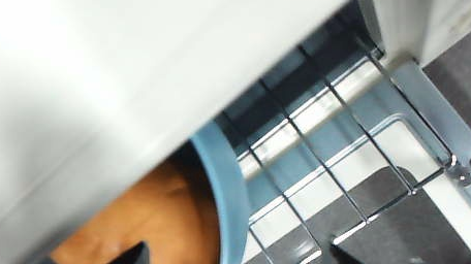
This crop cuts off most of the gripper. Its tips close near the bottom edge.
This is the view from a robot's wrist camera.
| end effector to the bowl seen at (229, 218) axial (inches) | 0.8 |
